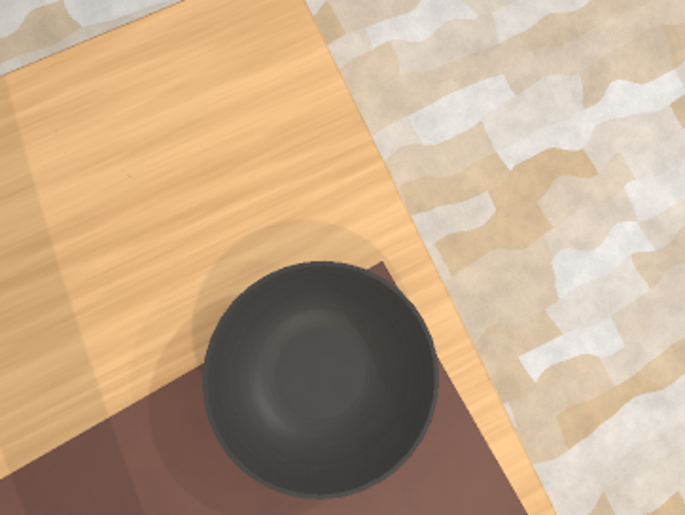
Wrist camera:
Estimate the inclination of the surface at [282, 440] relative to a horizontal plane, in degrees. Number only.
39
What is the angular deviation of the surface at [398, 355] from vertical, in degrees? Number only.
47
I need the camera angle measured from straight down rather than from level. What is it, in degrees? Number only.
6
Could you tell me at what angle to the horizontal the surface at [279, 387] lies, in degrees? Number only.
2
